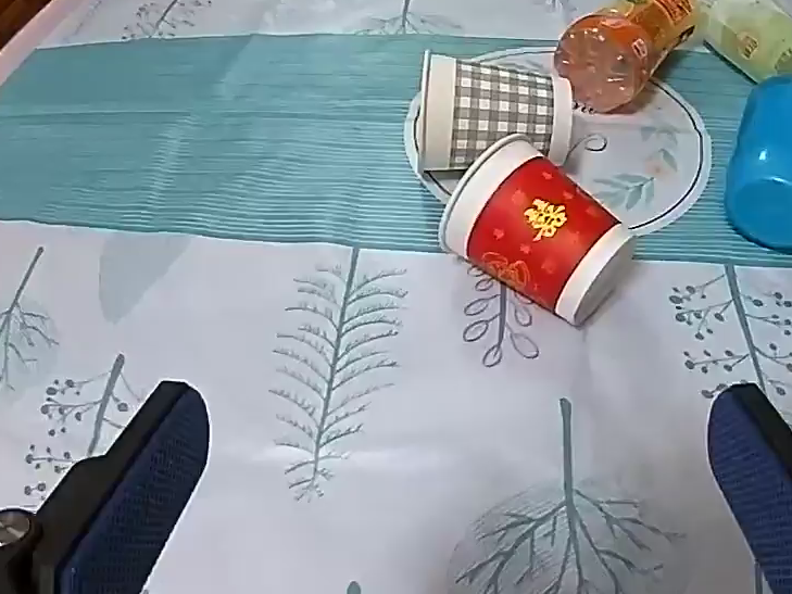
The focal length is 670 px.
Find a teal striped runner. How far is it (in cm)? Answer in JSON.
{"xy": [195, 148], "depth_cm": 43.1}
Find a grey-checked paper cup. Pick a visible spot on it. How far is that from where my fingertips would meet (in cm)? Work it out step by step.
Where the fingertips would meet: at (448, 385), depth ≈ 13.1 cm
Grey-checked paper cup: at (495, 117), depth ≈ 36.4 cm
Forward = object depth - fingertip depth = 36.4 - 13.1 = 23.3 cm
Right of the fingertips ≈ 2.6 cm
Down from the fingertips ≈ -8.6 cm
Distance = √(forward² + right² + down²) = √(23.3² + 2.6² + (-8.6)²) = 25.0 cm
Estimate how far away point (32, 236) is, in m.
0.375
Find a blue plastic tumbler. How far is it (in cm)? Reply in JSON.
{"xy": [787, 164], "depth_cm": 33.0}
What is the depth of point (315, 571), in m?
0.240
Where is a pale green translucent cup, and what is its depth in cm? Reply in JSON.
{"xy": [759, 28], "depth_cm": 44.0}
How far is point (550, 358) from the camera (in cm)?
31.2
